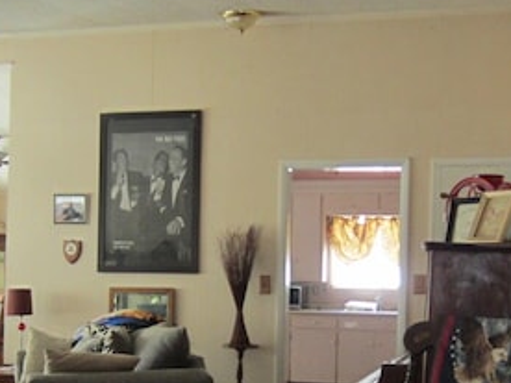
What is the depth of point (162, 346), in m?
4.348
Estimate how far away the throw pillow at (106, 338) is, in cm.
474.6
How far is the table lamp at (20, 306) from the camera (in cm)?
581.6
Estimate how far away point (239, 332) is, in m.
5.484
